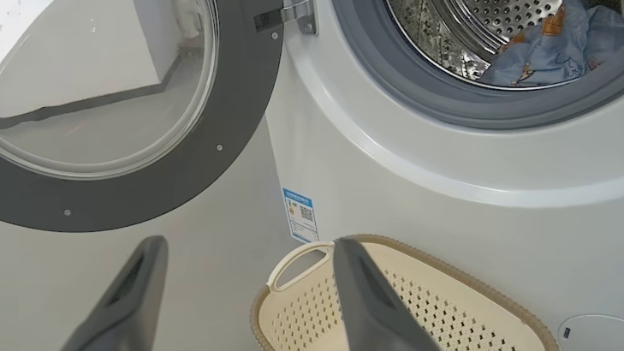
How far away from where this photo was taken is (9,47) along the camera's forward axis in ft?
1.088

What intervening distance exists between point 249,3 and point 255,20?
0.019 metres

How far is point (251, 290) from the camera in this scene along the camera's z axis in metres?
0.676

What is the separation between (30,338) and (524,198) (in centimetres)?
73.8

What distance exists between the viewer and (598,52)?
0.472 meters

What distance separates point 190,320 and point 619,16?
65.8cm

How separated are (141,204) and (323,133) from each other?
0.251m

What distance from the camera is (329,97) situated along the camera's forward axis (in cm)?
54.2

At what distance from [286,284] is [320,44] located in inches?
11.61

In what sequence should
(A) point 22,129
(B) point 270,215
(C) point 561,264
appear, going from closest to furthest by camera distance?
(A) point 22,129 < (C) point 561,264 < (B) point 270,215

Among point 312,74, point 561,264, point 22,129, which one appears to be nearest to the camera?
point 22,129

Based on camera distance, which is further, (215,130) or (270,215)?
(270,215)

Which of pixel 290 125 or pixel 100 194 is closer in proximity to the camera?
pixel 100 194

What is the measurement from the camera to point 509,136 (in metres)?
0.431

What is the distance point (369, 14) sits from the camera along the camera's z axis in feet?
1.581

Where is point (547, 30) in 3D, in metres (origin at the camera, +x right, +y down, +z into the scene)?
(0.243, -0.152, 0.480)

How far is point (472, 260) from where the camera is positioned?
50.8 centimetres

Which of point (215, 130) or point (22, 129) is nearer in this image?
point (22, 129)

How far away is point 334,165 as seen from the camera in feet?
1.911

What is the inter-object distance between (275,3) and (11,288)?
73.8 cm

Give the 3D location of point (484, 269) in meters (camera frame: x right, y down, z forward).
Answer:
(0.190, 0.105, 0.504)

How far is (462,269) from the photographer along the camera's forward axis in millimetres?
524

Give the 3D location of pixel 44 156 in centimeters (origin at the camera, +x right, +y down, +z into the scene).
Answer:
(-28.1, -2.1, 40.2)
